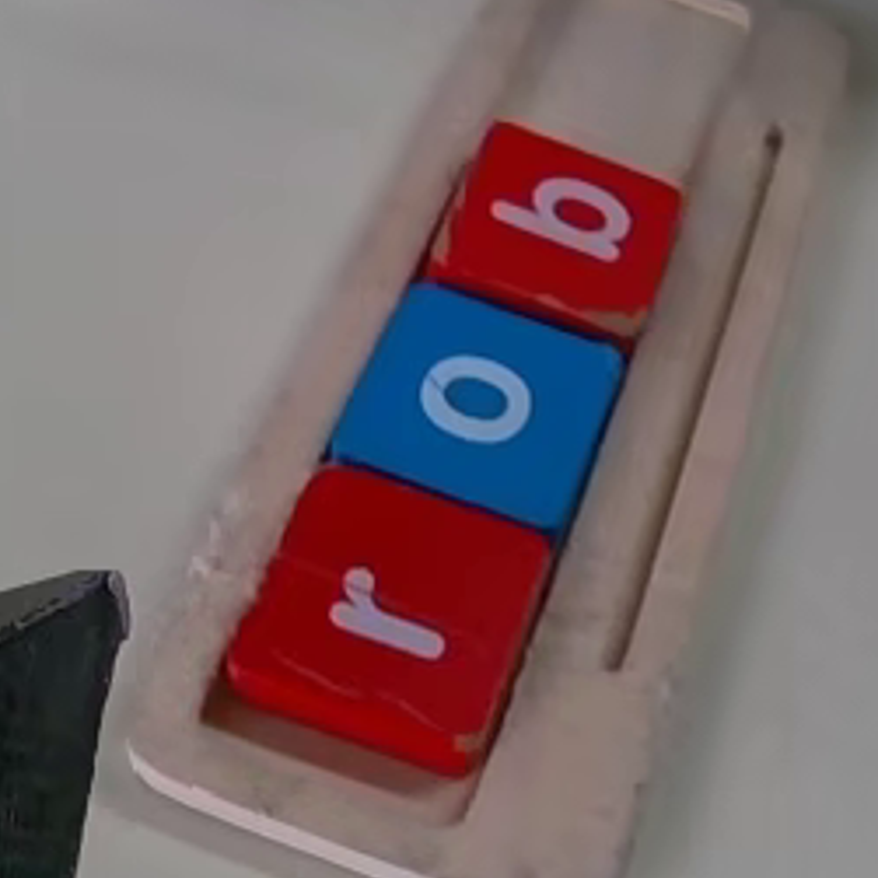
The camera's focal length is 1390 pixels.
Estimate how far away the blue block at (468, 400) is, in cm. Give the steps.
Real size ≈ 3.2 cm
Endpoints: (369, 365), (597, 446)
Size in pixels = sqrt((597 - 369)^2 + (446 - 365)^2) = 242 px
Distance = focal length * real size / size in pixels = 1390 * 3.2 / 242 = 18.4 cm
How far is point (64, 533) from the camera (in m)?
0.171
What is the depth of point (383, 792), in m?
0.156
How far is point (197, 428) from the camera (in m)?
0.182
